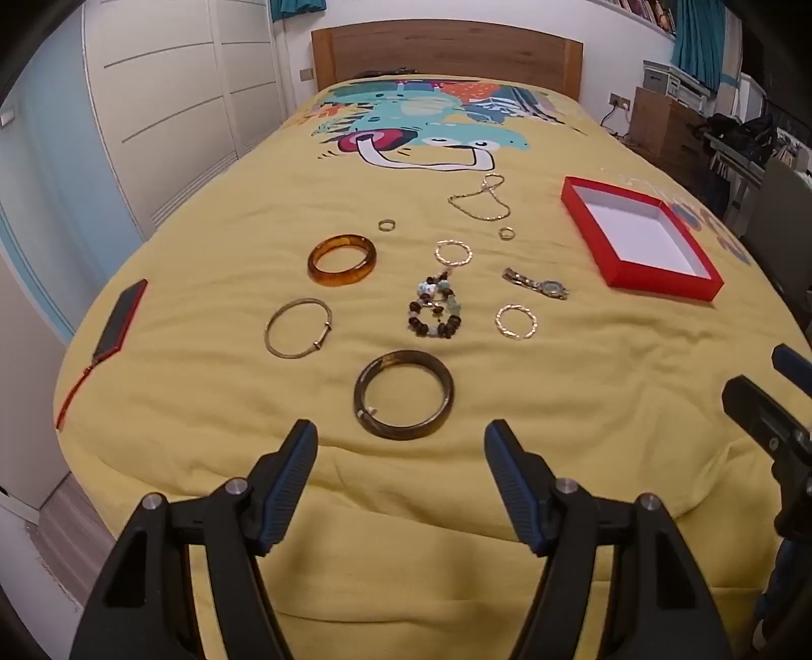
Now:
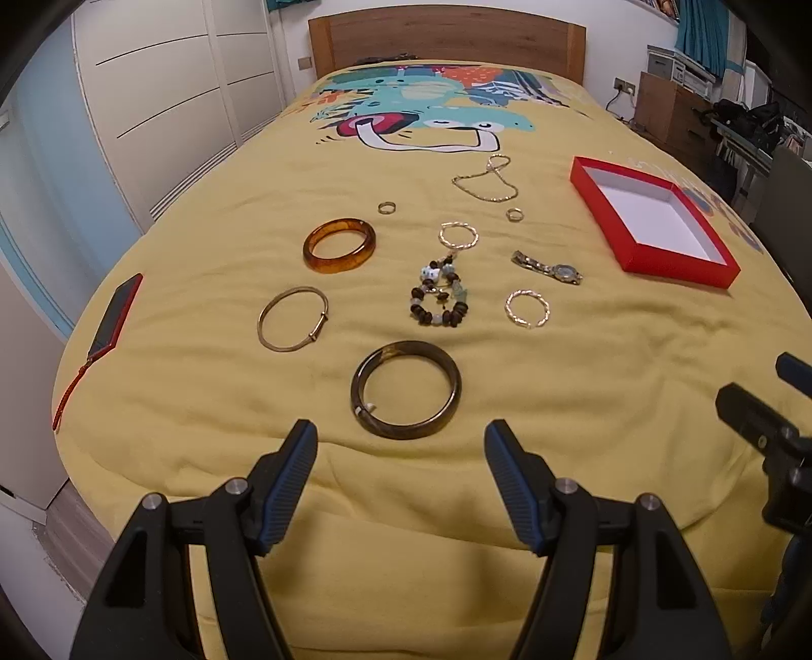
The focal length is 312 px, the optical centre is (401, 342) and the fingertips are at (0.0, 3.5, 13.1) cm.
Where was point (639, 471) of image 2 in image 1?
[618, 470]
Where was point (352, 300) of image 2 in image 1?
[354, 312]
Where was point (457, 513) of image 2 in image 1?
[452, 511]
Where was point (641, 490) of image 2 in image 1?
[636, 489]
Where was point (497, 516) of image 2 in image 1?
[490, 514]
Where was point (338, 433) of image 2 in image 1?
[340, 435]
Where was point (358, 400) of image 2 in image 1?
[360, 404]
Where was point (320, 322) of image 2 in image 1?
[324, 332]
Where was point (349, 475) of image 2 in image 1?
[354, 478]
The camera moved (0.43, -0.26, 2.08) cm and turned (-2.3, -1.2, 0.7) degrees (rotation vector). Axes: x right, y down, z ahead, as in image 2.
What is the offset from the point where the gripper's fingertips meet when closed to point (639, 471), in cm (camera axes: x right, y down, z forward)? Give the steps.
In image 1: (618, 470)
Lens distortion: too large to triangulate
Depth ≈ 14.8 cm
Right of the camera ≈ 15.7 cm
Down from the camera ≈ 8.6 cm
Offset = (right, down, depth) - fingertips = (15.7, 8.6, 14.8) - (0.0, 3.5, 13.1) = (15.7, 5.1, 1.7) cm
Between the fingers? no
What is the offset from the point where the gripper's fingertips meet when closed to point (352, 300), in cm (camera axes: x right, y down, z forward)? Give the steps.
In image 1: (354, 312)
Lens distortion: small
Without the rotation = (354, 312) rotated by (2.3, 1.2, -0.7) degrees = (360, 300)
Parallax in x = 360 - 352 = 8 px, too small to triangulate
Depth ≈ 26.3 cm
Right of the camera = (x - centre x) * depth / focal length = (352 - 401) * 26.3 / 312 = -4.1 cm
Down from the camera = (y - centre y) * depth / focal length = (300 - 342) * 26.3 / 312 = -3.5 cm
Offset = (right, down, depth) - fingertips = (-4.1, -3.5, 26.3) - (0.0, 3.5, 13.1) = (-4.1, -7.0, 13.2) cm
Between the fingers? no
